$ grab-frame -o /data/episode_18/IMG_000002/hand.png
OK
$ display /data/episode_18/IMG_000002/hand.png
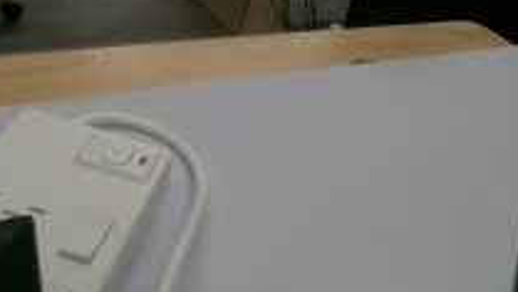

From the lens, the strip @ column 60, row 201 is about 23.9 centimetres away.
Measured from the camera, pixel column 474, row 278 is 30.0 centimetres away.
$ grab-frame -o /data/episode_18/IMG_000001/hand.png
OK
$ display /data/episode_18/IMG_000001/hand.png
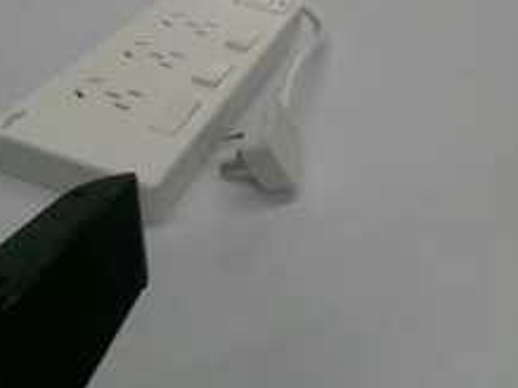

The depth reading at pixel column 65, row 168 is 24.1 centimetres.
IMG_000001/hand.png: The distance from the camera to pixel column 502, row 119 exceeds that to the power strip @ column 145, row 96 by 5.7 centimetres.
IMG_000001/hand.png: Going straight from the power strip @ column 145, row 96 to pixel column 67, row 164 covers 5.6 centimetres.
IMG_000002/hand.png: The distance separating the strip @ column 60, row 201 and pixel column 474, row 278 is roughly 22.4 centimetres.
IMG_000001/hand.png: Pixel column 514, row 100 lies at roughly 34.6 centimetres from the camera.
